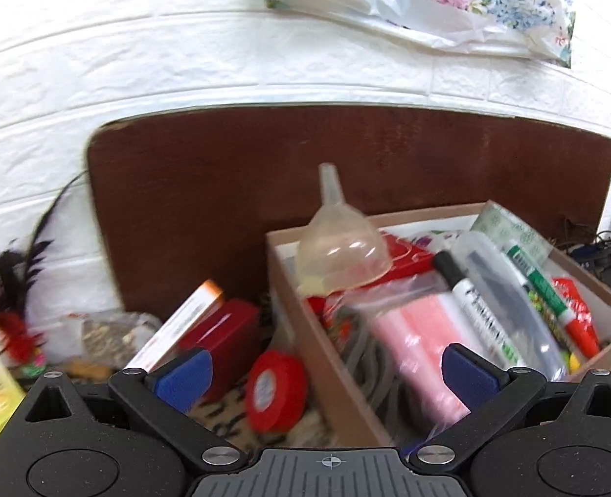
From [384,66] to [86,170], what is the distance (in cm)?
31.9

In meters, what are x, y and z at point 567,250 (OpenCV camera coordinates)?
(0.489, 0.000, 0.559)

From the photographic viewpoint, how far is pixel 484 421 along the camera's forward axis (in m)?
0.06

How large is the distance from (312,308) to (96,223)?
23.2cm

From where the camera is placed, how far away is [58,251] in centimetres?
32.2

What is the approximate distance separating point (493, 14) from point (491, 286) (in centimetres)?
31.8

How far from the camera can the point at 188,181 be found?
1.071ft

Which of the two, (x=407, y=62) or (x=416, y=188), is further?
(x=416, y=188)

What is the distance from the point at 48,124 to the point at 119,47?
96 mm

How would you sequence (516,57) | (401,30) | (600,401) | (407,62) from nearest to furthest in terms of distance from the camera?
(600,401) → (401,30) → (407,62) → (516,57)

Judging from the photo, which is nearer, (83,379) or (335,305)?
(335,305)

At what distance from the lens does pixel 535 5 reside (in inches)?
11.84

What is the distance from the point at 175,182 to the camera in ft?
1.06

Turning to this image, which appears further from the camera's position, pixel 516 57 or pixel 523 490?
pixel 516 57

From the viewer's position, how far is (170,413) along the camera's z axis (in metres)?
0.07

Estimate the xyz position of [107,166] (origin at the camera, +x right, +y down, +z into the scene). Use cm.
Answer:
(-18.2, -7.6, 29.4)

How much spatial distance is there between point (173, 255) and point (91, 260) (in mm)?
95

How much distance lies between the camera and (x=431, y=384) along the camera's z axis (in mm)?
212

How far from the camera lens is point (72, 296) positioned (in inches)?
13.66

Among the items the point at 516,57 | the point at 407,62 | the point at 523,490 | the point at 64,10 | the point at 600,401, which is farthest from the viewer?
the point at 516,57

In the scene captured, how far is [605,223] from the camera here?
678mm

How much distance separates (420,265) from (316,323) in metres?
0.12

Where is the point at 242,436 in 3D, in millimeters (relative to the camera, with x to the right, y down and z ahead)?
(-58, 163, 288)
